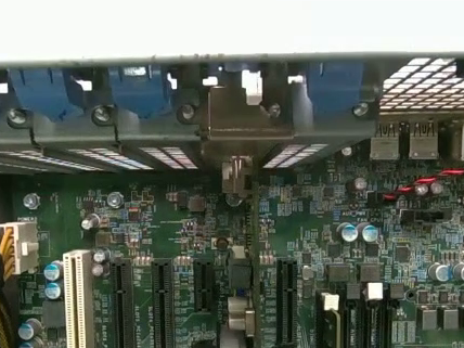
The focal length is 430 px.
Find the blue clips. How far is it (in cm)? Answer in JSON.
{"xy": [139, 87], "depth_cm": 8.8}
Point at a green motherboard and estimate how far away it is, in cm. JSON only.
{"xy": [441, 260], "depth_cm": 21.2}
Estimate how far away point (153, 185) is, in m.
0.211
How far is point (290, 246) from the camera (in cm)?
21.2
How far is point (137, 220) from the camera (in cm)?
21.2
